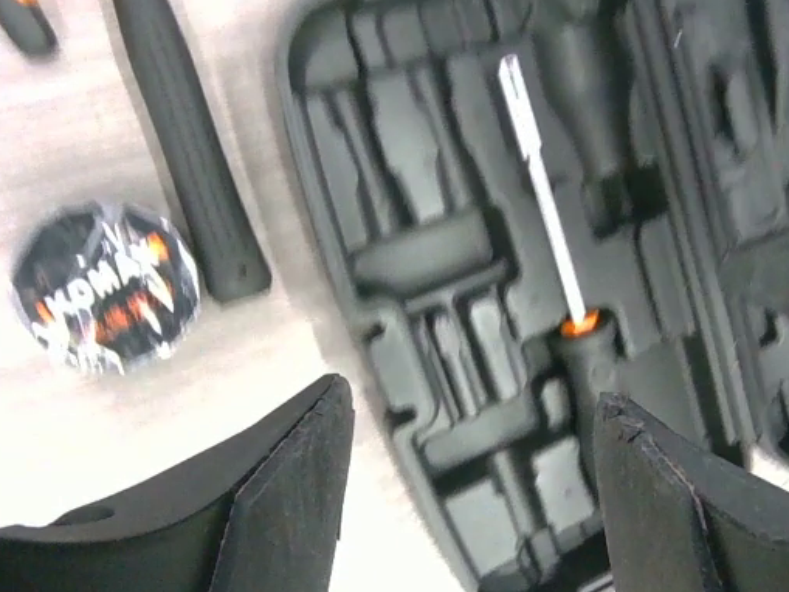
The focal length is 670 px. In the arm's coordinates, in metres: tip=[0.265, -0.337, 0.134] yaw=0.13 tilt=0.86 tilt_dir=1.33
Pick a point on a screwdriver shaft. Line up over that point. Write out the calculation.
Screwdriver shaft: at (510, 67)
Going straight down, the gripper lands at: (369, 354)
Gap right in the picture ≈ 0.056 m
Gap up in the picture ≈ 0.107 m
Picture right, in the arm's axes = (cos(yaw), sin(yaw)) = (cos(0.13), sin(0.13)) = (0.992, 0.130)
Picture up, in the arm's axes = (-sin(yaw), cos(yaw)) = (-0.130, 0.992)
Move = gap right × picture right + gap up × picture up = 0.056 × (0.992, 0.130) + 0.107 × (-0.130, 0.992) = (0.042, 0.113) m
Target = tip + move = (0.265, -0.337) + (0.042, 0.113) = (0.307, -0.224) m
Distance to move = √(0.042² + 0.113²) = 0.121 m
Lined up already (within 0.02 m)? 0.121 ≥ 0.02, so no
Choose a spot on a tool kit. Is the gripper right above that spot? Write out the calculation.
Tool kit: at (715, 78)
Going straight down, the gripper lands at: (369, 354)
Gap right in the picture ≈ 0.153 m
Gap up in the picture ≈ 0.112 m
Picture right, in the arm's axes = (cos(yaw), sin(yaw)) = (cos(0.13), sin(0.13)) = (0.992, 0.130)
Picture up, in the arm's axes = (-sin(yaw), cos(yaw)) = (-0.130, 0.992)
Move = gap right × picture right + gap up × picture up = 0.153 × (0.992, 0.130) + 0.112 × (-0.130, 0.992) = (0.137, 0.131) m
Target = tip + move = (0.265, -0.337) + (0.137, 0.131) = (0.402, -0.206) m
Distance to move = √(0.137² + 0.131²) = 0.190 m
Lined up (within 0.02 m)? 0.190 ≥ 0.02, so no
